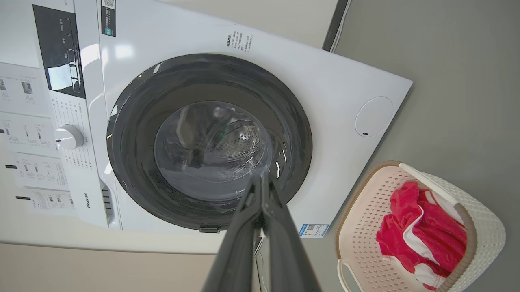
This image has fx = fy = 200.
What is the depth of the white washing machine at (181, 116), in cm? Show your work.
Real span ≈ 79.2 cm
Opposite edges: (51, 110), (386, 128)
Span in the image = √((386 − 51)² + (128 − 110)²) = 335 px
Depth = focal length × real span ÷ span in the image = 200 × 79.2 ÷ 335 = 47.3 cm
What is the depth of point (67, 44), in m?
0.360
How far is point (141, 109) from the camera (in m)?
0.410
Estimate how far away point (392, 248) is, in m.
0.474
